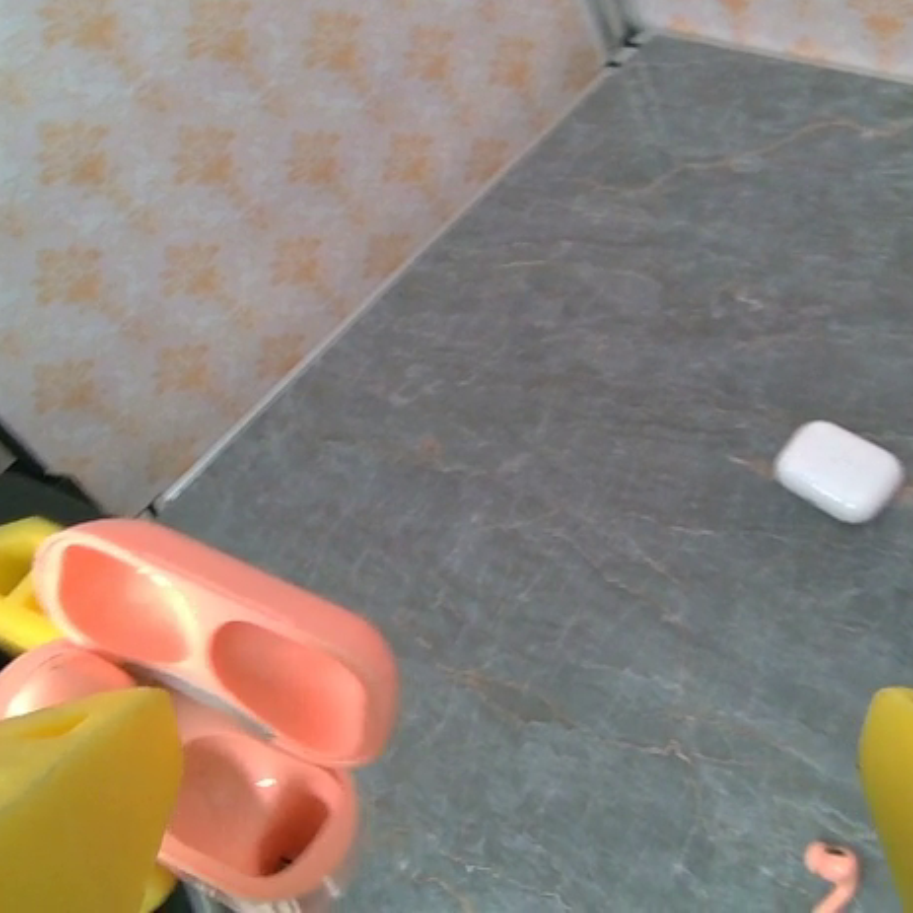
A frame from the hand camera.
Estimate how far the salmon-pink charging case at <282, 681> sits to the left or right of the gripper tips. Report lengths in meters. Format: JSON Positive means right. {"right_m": -0.034}
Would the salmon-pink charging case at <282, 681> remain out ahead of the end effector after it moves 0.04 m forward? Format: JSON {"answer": false}
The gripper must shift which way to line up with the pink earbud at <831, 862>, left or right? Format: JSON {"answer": "right"}
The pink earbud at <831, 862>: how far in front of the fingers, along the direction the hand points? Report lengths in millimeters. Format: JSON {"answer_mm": 145}
